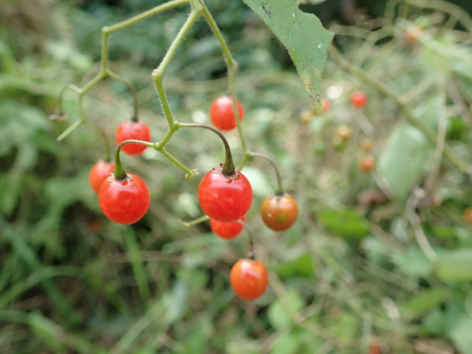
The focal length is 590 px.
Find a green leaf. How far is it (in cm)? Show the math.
Position in the image: (404, 159)
Opposite edges: (396, 197), (411, 126)
Apparent size = √((411 − 396)² + (197 − 126)²) = 73 px
True size ≈ 2.1 cm
Distance from the camera = focal length × true size ÷ apparent size = 590 × 2.1 ÷ 73 = 17.0 cm
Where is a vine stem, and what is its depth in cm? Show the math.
Position in the image: (168, 60)
Opposite edges: (169, 126), (192, 2)
Apparent size = √((192 − 169)² + (126 − 2)²) = 126 px
True size ≈ 1.8 cm
Distance from the camera = focal length × true size ÷ apparent size = 590 × 1.8 ÷ 126 = 8.4 cm
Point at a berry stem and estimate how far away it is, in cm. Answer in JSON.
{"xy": [228, 155], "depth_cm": 9.0}
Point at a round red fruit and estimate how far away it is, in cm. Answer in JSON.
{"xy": [224, 195], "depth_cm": 9.0}
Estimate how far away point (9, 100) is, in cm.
23.6
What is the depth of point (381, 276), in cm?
20.3
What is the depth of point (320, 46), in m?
0.09
